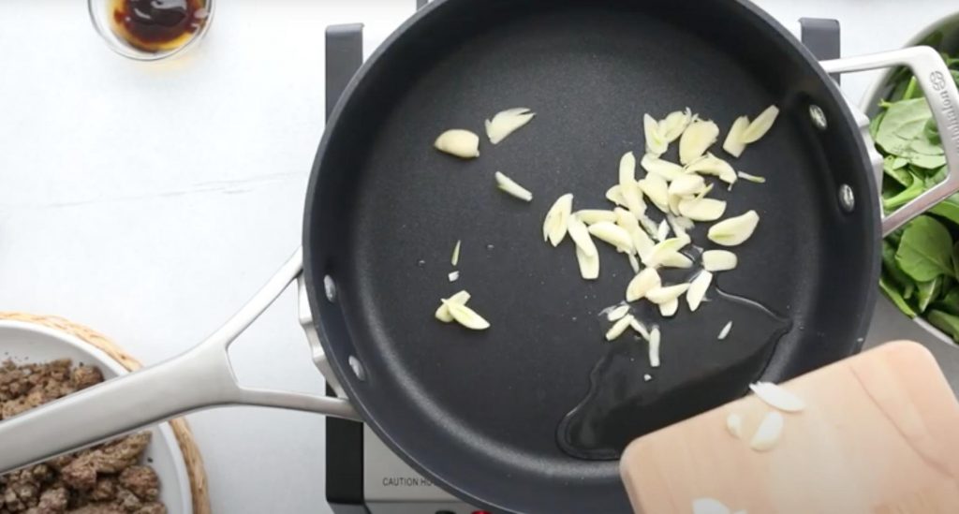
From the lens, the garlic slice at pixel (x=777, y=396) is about fifty-seven centimetres away.
